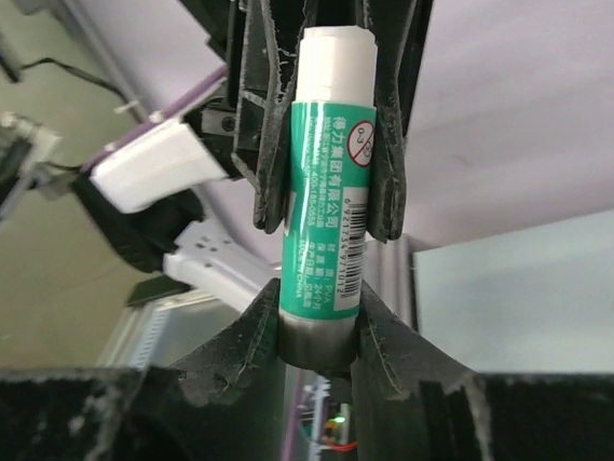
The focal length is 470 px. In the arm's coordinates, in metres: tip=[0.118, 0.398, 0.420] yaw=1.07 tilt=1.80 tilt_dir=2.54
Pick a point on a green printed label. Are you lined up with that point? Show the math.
Green printed label: at (330, 126)
Going straight down, the gripper lands: below the picture
Offset right in the picture ≈ 0.027 m
Offset up in the picture ≈ -0.020 m (as if seen from straight overhead; perspective puts the point's pixel above the landing spot)
Picture right, in the arm's axes = (cos(yaw), sin(yaw)) = (cos(1.07), sin(1.07)) = (0.480, 0.877)
Picture up, in the arm's axes = (-sin(yaw), cos(yaw)) = (-0.877, 0.480)
Move = offset right × picture right + offset up × picture up = 0.027 × (0.480, 0.877) + (-0.020) × (-0.877, 0.480) = (0.030, 0.014) m
New position = tip + move = (0.118, 0.398) + (0.030, 0.014) = (0.148, 0.412) m
Length of the move = √(0.030² + 0.014²) = 0.033 m
Lined up (within 0.02 m)? 0.033 ≥ 0.02, so no
